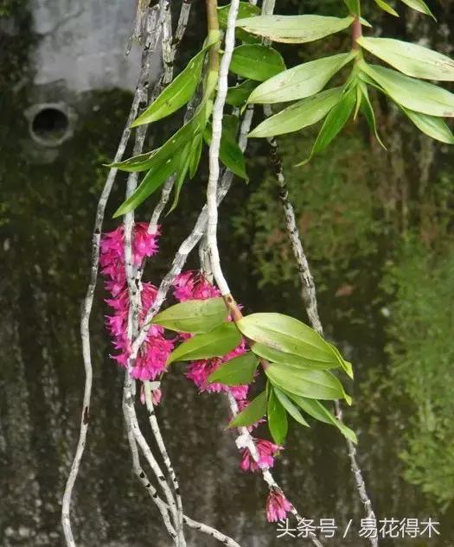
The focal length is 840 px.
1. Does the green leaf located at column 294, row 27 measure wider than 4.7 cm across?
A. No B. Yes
A.
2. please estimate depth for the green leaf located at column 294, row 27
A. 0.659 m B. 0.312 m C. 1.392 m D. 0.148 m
A.
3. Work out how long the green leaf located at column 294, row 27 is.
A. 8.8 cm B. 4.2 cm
A.
